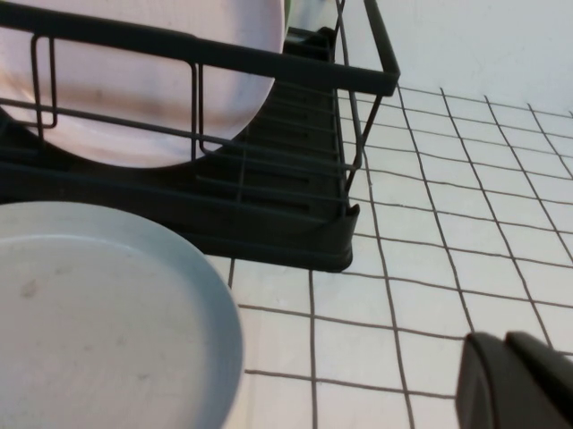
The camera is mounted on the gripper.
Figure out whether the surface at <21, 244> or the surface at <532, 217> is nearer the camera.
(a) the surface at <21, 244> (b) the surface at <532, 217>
(a) the surface at <21, 244>
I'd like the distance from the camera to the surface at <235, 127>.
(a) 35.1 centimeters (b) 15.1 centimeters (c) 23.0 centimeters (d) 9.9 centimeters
(a) 35.1 centimeters
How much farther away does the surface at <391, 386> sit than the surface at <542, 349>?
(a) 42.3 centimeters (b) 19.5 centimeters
(b) 19.5 centimeters
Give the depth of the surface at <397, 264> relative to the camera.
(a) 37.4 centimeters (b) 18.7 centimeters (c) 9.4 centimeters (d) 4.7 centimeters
(a) 37.4 centimeters
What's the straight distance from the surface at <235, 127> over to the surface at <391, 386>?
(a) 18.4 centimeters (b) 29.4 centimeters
(a) 18.4 centimeters
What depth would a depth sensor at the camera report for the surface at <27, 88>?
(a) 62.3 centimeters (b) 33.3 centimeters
(b) 33.3 centimeters
